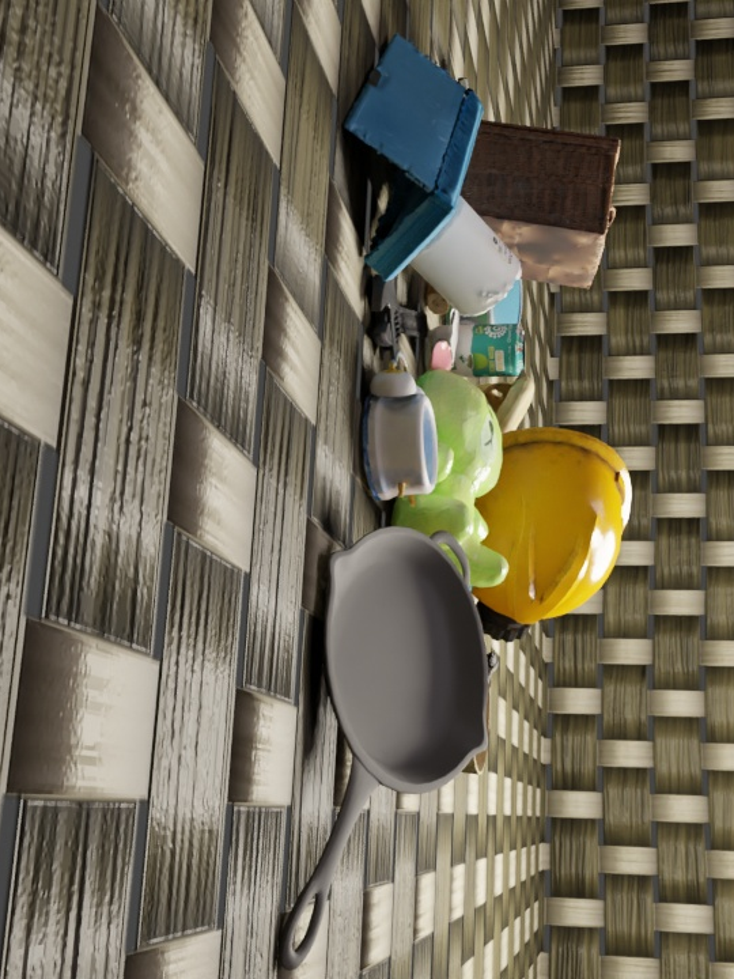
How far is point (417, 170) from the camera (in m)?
0.998
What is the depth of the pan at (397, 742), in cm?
87.2
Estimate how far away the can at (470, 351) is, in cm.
129.7
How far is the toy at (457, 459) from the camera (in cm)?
113.0
